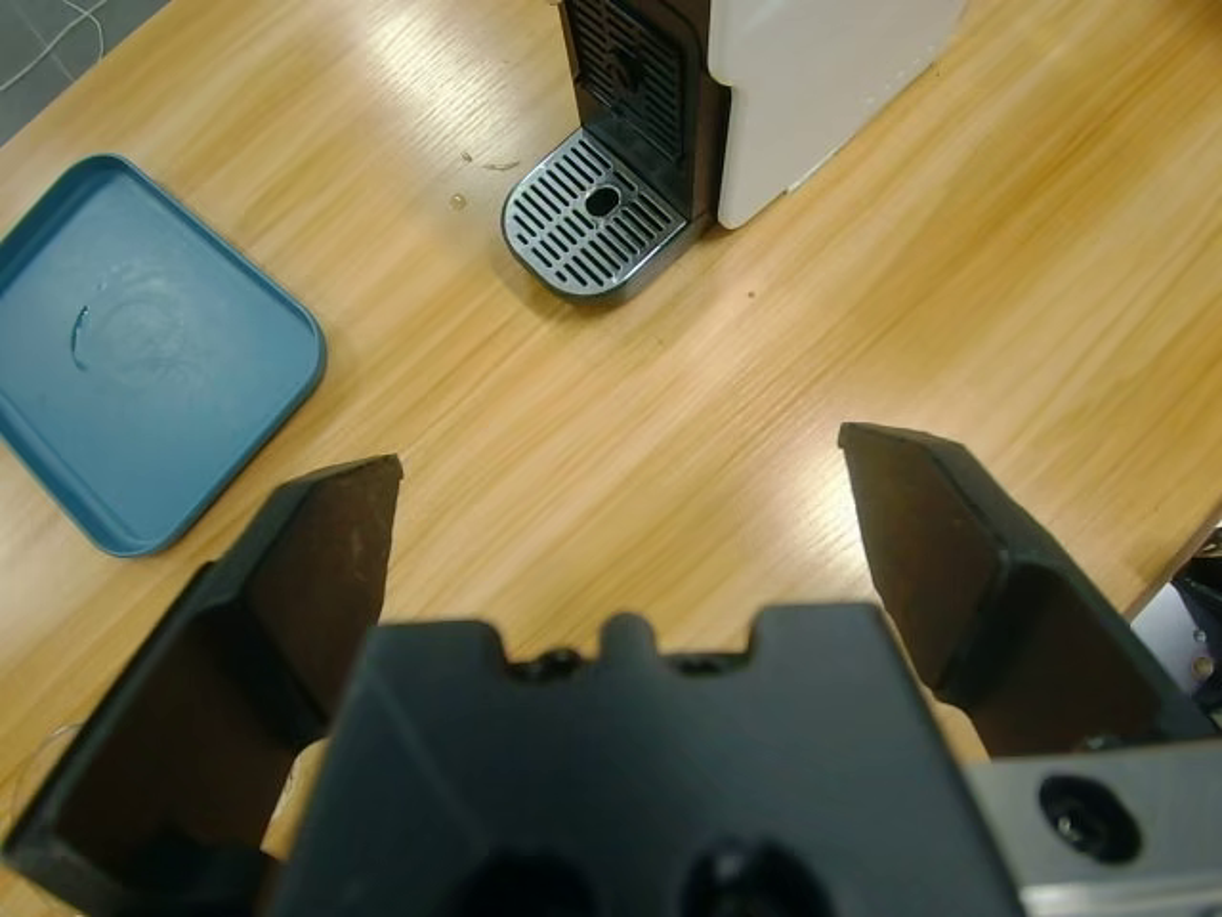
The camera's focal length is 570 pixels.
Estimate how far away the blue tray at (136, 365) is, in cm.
33.2
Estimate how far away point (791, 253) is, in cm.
31.2
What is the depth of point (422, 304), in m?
0.32
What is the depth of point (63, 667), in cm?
30.2
